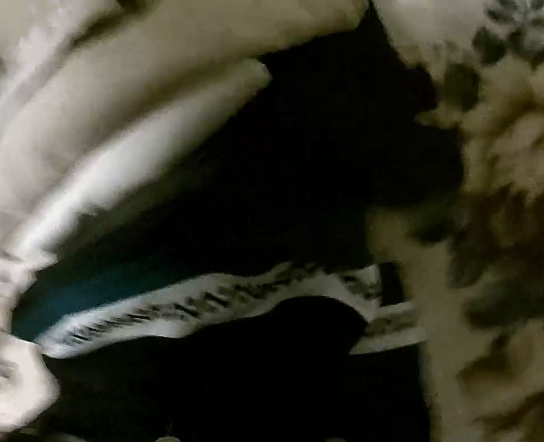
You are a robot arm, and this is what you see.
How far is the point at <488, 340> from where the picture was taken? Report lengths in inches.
3.8 inches
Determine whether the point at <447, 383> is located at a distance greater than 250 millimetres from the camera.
no
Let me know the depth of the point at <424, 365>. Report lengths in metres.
0.105 metres
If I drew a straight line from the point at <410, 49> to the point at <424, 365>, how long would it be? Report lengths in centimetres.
11.8 centimetres
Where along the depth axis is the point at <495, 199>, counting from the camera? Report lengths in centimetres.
10.5 centimetres
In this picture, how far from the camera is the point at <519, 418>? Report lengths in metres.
0.084 metres
